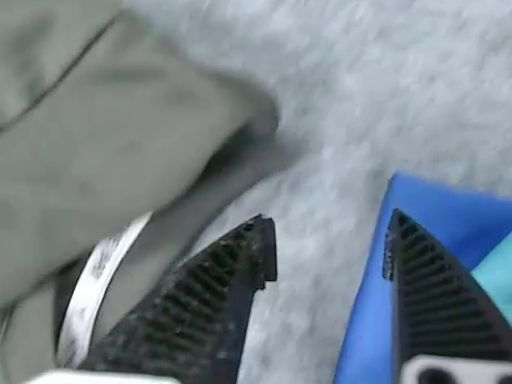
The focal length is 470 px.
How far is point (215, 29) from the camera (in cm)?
16.7
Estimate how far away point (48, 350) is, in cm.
16.8
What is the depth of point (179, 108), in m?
0.168
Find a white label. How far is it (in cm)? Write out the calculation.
Location: (99, 282)
Edges: (61, 361), (122, 232)
Size in pixels = sqrt((122 - 61)**2 + (361 - 232)**2) = 143 px
True size ~ 5.1 cm
Depth = focal length * true size / size in pixels = 470 * 5.1 / 143 = 16.8 cm
